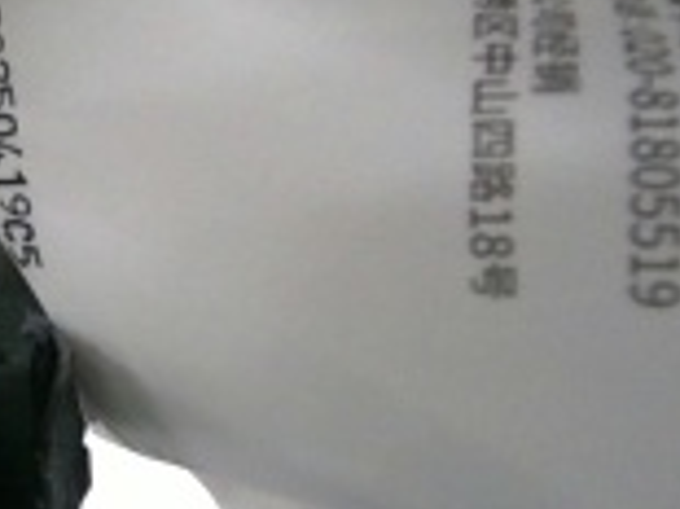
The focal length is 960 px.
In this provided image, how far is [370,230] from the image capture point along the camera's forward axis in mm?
69

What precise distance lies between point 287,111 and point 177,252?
1.5 cm

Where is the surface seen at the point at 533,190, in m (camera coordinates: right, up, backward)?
(0.012, 0.004, -0.065)

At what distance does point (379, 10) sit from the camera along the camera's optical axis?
68 millimetres

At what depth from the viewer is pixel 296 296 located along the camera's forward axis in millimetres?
73

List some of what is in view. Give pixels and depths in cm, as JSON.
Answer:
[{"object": "pouch", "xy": [594, 120], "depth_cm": 6.4}]

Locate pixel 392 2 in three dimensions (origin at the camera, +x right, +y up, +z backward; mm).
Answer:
(3, 18, -68)

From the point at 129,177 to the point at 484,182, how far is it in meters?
0.028

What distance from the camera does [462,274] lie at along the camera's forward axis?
0.068m

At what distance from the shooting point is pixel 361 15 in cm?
6.8

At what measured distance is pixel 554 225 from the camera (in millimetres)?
65

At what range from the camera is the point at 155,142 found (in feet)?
0.243

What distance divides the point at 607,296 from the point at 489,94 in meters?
0.015

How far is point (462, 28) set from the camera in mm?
66
